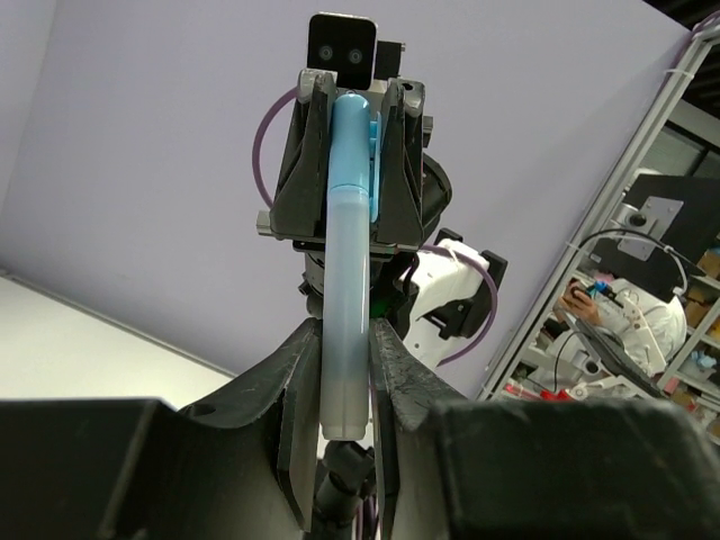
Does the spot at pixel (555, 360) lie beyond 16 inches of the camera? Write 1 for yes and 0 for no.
1
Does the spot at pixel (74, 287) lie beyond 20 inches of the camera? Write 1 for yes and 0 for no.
1
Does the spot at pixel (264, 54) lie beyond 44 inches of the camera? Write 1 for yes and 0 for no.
0
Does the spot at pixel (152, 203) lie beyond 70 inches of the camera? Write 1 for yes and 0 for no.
0
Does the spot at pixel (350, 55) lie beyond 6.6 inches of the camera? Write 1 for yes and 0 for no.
1
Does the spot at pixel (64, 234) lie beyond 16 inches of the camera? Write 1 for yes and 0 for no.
1
